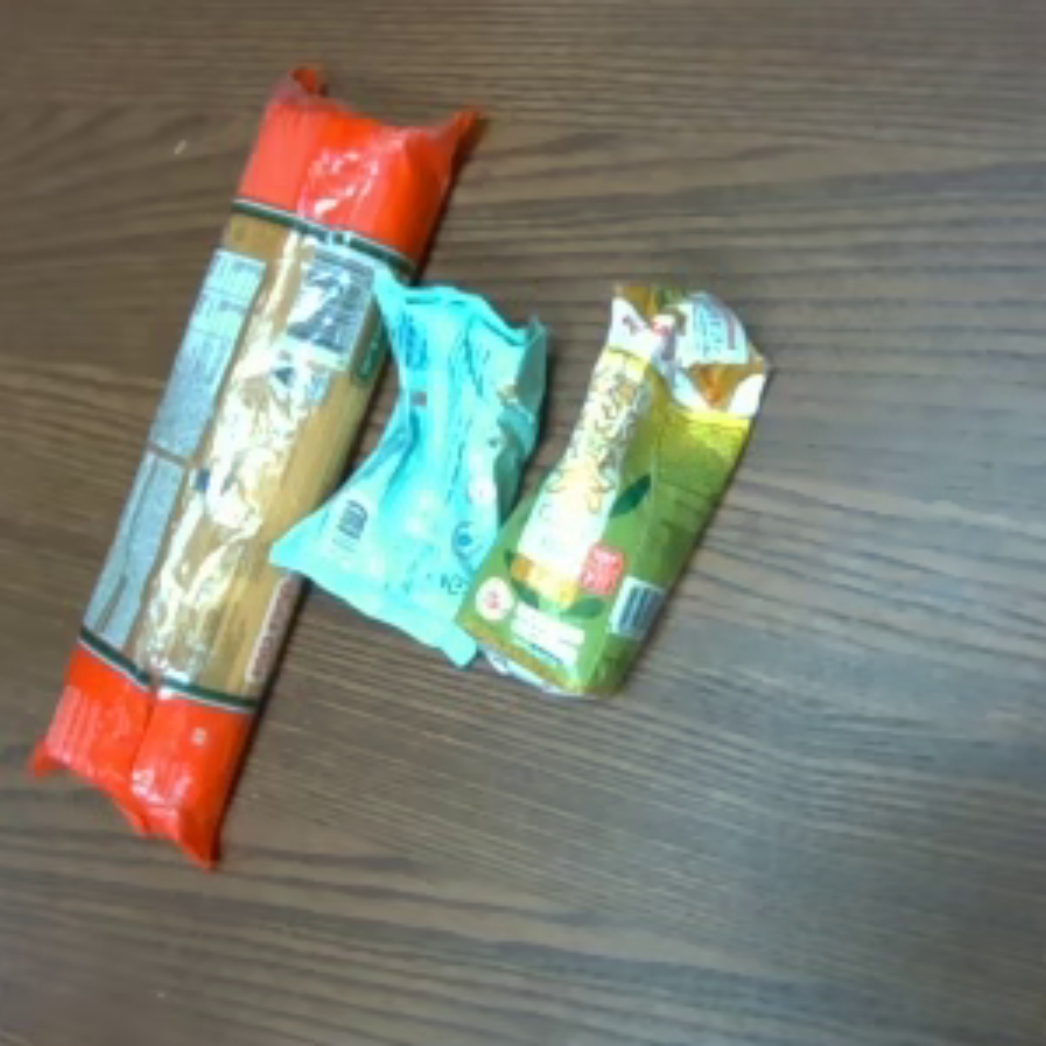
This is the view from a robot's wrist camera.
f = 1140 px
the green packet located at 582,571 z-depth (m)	0.367
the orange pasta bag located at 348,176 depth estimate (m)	0.428
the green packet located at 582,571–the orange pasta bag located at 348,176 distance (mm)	181
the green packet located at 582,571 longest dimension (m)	0.139
